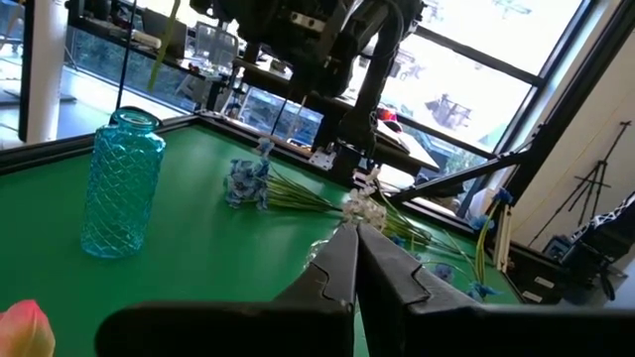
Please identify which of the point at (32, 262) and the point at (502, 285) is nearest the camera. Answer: In this photo, of the point at (32, 262) and the point at (502, 285), the one closer to the camera is the point at (32, 262).
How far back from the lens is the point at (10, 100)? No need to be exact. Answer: The z-distance from the camera to the point at (10, 100) is 2.42 m.
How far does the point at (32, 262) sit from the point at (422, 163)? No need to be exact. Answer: Measured in 3D, the distance from the point at (422, 163) to the point at (32, 262) is 1.11 m.
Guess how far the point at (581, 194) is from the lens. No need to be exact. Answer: The point at (581, 194) sits 3.43 m from the camera.
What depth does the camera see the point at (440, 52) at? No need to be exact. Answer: Measured from the camera, the point at (440, 52) is 3.12 m away.
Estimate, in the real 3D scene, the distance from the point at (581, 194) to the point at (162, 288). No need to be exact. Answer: The point at (581, 194) and the point at (162, 288) sit about 4.31 m from each other.
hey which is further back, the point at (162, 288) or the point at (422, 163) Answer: Of the two, the point at (162, 288) and the point at (422, 163), the farther is the point at (422, 163).
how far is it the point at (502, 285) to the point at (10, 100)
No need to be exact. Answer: The real-world distance between the point at (502, 285) and the point at (10, 100) is approximately 3.36 m.
